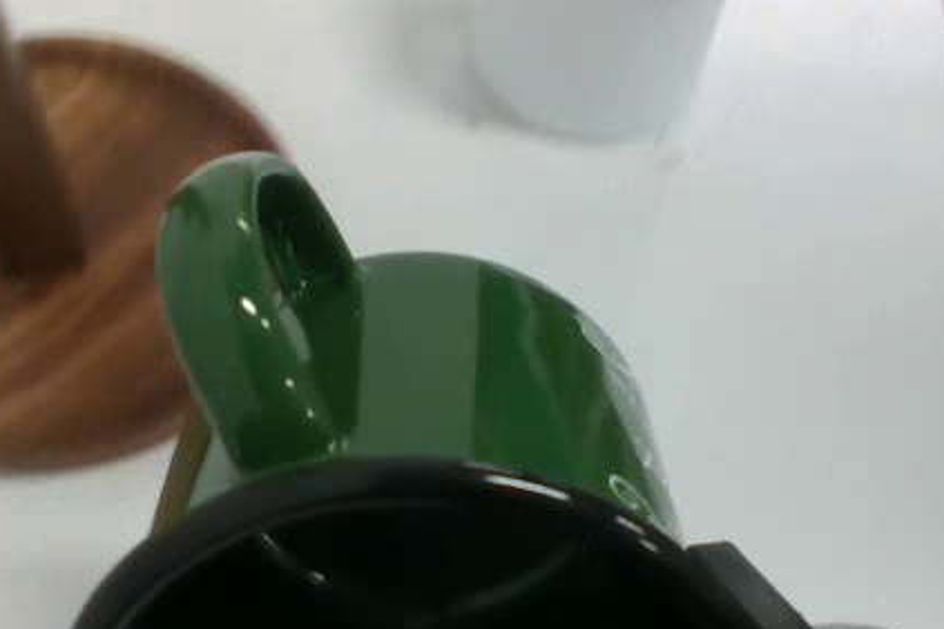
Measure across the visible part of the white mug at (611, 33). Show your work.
Actual size ≈ 7.6 cm
Edge pixels: (472, 33), (710, 33)
Apparent size = 710 - 472 = 238 px
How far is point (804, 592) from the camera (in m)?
0.380
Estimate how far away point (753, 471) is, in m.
0.395
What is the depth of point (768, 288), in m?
0.423
